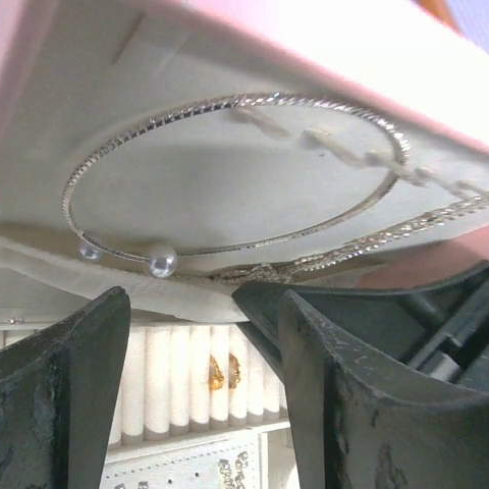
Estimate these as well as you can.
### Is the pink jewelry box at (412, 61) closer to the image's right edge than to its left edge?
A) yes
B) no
A

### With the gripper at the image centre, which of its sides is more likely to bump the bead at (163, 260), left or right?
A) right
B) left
B

